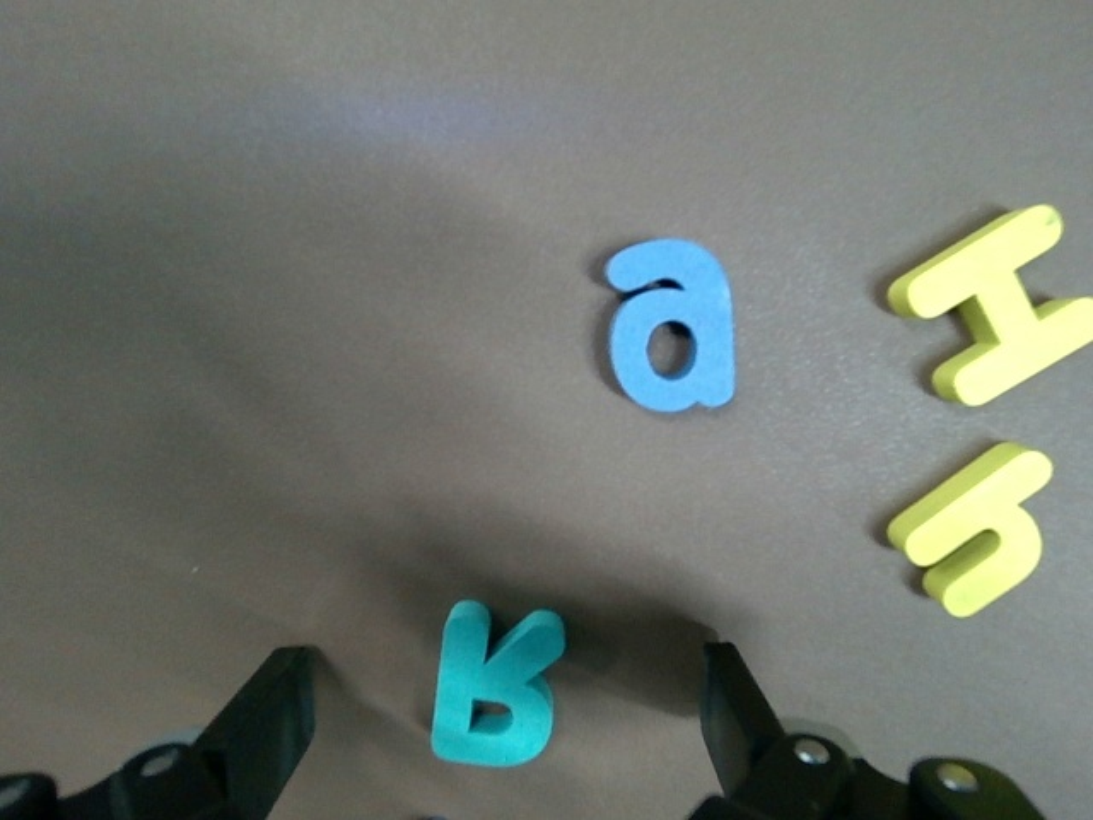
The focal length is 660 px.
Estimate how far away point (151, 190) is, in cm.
13.0
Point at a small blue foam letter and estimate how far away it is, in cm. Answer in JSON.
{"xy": [509, 735], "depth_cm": 14.1}
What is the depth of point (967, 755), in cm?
15.1
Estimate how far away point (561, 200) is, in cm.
13.1
